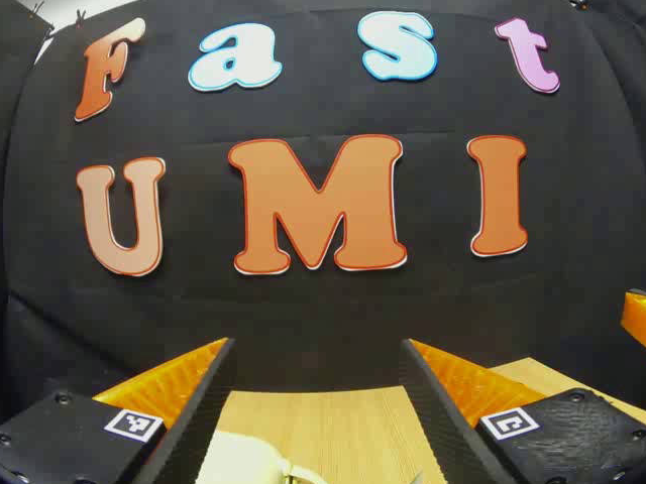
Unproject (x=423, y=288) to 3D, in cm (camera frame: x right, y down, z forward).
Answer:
(17.5, 9.6, 54.2)

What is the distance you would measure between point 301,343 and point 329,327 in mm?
63

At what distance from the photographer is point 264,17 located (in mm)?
479

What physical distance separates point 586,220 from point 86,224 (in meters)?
1.05

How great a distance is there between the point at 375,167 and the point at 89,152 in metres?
0.58

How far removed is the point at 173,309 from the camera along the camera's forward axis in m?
0.56

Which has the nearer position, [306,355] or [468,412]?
[468,412]

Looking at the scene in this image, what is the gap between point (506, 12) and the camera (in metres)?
0.45

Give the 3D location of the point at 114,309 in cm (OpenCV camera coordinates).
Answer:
(-42.7, 17.2, 55.9)

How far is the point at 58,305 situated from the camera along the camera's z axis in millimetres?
559

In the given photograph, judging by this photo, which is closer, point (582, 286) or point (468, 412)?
point (468, 412)

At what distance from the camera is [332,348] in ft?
1.85

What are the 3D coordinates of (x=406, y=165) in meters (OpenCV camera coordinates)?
(0.140, -0.142, 0.513)

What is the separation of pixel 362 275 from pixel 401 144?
0.851 feet

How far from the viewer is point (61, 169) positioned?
1.703 feet

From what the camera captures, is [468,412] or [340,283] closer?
[468,412]

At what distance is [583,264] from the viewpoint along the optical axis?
1.762 feet

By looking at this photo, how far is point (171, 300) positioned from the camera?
0.56m

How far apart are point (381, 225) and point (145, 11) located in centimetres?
75.9

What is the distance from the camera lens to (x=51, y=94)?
1.622 feet

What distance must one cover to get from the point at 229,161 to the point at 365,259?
0.971 feet
